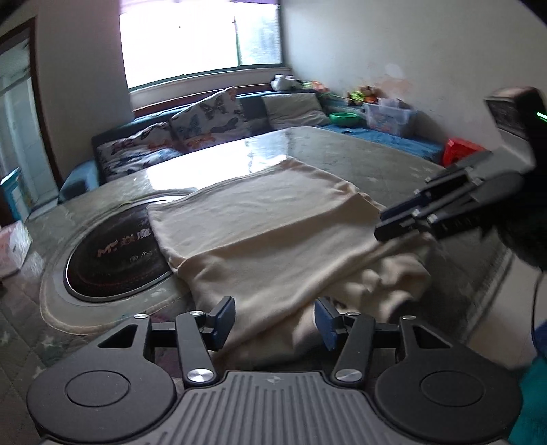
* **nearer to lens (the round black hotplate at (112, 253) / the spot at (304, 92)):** The round black hotplate at (112, 253)
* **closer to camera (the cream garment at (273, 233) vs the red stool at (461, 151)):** The cream garment
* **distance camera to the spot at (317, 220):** 0.9 feet
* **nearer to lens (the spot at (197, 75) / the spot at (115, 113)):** The spot at (115, 113)
